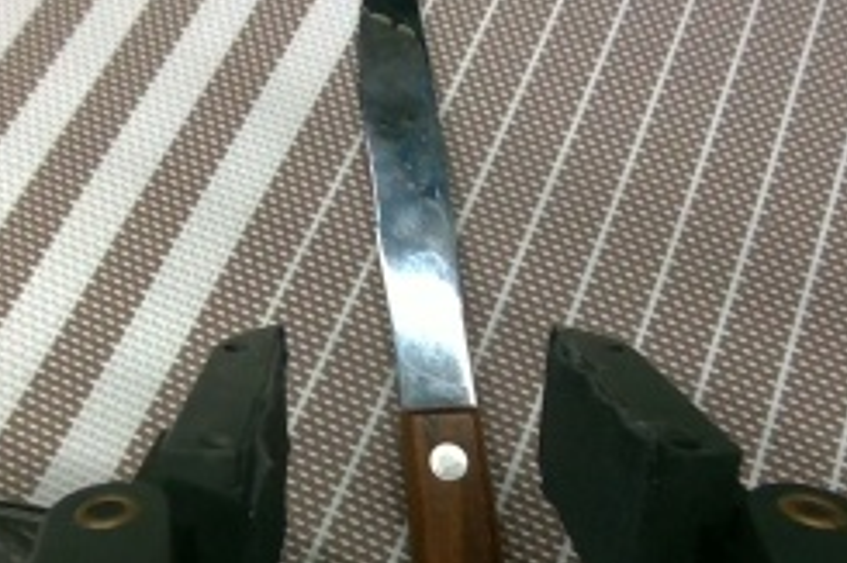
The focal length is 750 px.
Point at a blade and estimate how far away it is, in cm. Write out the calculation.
Pixel: (399, 98)
Opposite edges: (370, 177), (445, 167)
Size in the image = sqrt((445 - 370)^2 + (177 - 167)^2) = 76 px
Actual size ≈ 1.4 cm
Distance = focal length * actual size / size in the image = 750 * 1.4 / 76 = 13.8 cm
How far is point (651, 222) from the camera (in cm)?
14.2
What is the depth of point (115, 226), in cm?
14.6
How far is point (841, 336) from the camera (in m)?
0.134
